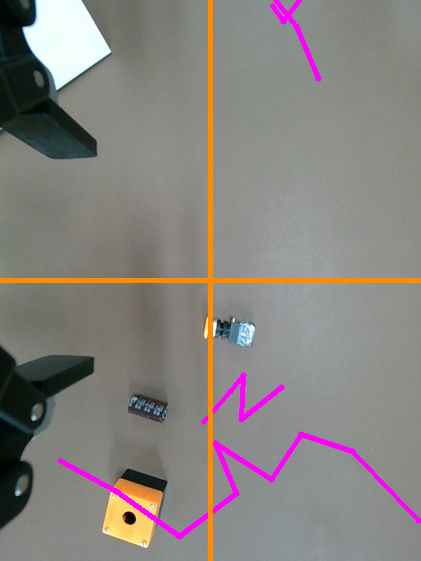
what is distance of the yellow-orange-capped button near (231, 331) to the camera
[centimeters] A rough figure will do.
54
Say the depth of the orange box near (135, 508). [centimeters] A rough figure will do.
53
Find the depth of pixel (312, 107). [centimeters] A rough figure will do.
56
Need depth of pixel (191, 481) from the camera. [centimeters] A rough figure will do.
57
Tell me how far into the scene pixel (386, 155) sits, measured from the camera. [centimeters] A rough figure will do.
54
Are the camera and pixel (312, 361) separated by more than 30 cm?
yes
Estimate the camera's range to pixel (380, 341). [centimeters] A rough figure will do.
53
